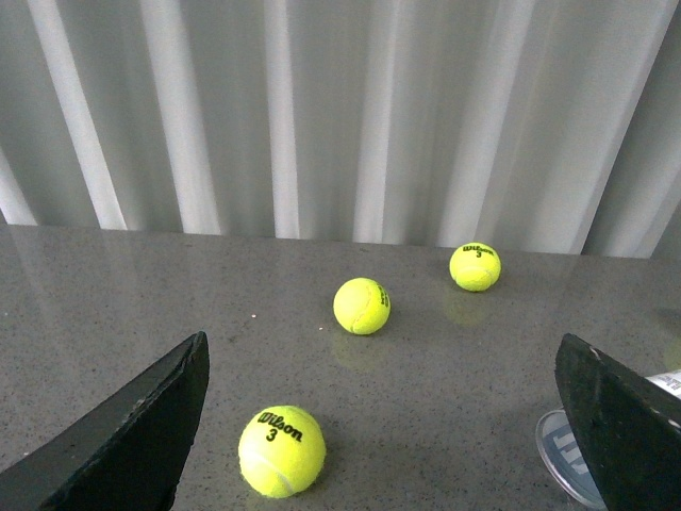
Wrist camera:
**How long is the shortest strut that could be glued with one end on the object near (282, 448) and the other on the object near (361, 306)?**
152 mm.

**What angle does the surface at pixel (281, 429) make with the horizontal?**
6°.

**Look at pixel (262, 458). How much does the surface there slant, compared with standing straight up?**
44°.

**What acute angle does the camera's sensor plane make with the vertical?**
30°.

